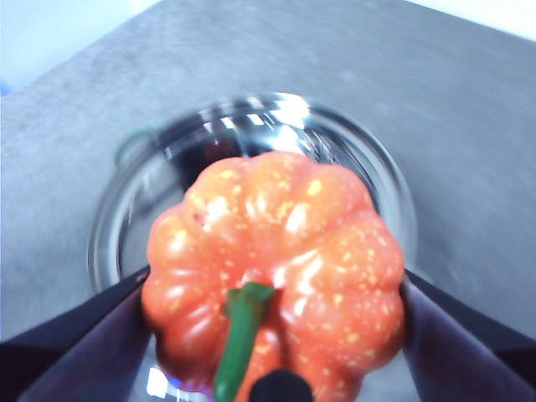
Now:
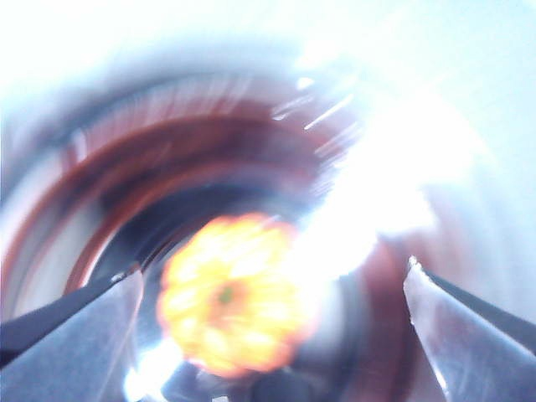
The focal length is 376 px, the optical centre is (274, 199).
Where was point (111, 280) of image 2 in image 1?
on the gripper
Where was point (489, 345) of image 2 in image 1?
on the gripper
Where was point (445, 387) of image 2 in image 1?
on the gripper
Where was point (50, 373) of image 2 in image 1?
on the gripper
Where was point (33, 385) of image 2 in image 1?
on the gripper
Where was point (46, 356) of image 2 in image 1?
on the gripper
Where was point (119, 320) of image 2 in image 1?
on the gripper
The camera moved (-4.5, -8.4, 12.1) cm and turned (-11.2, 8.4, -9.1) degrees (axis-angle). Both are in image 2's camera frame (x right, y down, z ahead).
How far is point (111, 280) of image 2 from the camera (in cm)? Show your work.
Same point in image 1: it moves with the camera, so can't triangulate
Depth ≈ 11.6 cm
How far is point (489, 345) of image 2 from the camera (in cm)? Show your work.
Same point in image 1: it moves with the camera, so can't triangulate
Depth ≈ 8.9 cm
